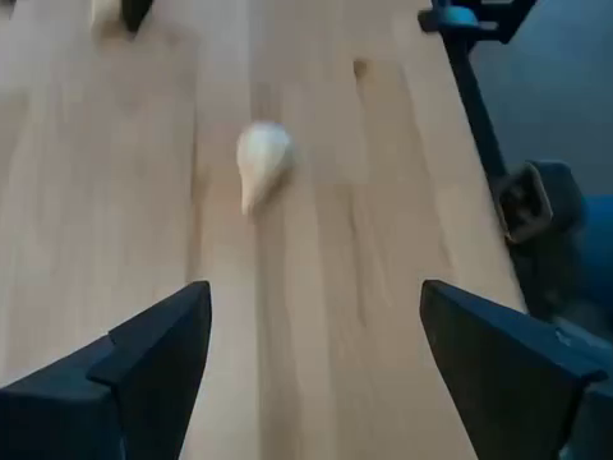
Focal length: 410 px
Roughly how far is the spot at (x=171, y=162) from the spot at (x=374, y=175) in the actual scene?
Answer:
I get 0.160 meters.
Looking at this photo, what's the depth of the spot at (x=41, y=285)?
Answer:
Roughly 0.267 meters from the viewpoint.
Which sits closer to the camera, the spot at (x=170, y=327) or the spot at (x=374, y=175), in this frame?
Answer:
The spot at (x=170, y=327) is in front.
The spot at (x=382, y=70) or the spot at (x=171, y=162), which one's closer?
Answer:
Should be the spot at (x=171, y=162).
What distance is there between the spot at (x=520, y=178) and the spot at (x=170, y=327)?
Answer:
Close to 0.285 meters.
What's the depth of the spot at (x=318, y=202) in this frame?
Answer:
That's 0.316 meters.
